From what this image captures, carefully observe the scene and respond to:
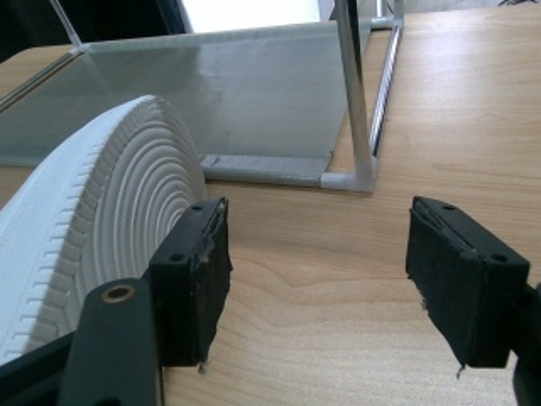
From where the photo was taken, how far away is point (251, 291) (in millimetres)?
214

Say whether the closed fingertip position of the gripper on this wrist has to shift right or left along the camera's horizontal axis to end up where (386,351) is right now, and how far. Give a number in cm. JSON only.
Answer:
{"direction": "right", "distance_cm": 4.2}

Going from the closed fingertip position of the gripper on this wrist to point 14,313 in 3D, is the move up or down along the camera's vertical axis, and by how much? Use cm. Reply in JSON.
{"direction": "down", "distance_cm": 2.8}

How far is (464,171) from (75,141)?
228 millimetres

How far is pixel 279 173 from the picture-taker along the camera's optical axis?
0.885 ft

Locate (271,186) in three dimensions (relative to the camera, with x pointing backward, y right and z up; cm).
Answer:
(-27.1, 0.1, 1.2)

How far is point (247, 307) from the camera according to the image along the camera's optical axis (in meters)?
0.21

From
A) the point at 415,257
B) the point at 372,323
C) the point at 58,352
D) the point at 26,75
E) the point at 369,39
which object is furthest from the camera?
the point at 26,75

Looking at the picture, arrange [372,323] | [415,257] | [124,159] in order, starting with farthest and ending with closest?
[372,323] → [124,159] → [415,257]

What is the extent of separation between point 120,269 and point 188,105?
26.0 centimetres

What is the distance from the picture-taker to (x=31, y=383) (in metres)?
0.06

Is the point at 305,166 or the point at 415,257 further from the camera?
the point at 305,166

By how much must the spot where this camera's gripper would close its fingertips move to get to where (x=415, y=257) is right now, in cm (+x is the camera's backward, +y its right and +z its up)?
(1.7, 2.4, -0.8)

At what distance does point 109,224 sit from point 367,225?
0.483 feet

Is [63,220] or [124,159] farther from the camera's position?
[124,159]

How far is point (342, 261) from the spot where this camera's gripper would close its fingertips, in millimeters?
109

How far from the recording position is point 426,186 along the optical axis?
238 millimetres

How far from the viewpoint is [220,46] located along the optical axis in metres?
0.46

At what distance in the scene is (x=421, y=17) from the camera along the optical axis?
407 mm

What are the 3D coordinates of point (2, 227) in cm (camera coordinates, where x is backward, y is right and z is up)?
(-14.1, -10.0, -0.9)

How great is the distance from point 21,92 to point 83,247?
478 millimetres

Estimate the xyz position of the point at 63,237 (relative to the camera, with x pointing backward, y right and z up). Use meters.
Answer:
(-0.128, -0.070, -0.012)

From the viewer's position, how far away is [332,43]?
406mm

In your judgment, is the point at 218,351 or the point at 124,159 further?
the point at 218,351

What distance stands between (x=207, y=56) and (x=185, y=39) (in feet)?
0.27

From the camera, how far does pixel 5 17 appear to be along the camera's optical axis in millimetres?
1320

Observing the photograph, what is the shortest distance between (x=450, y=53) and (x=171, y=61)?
321 millimetres
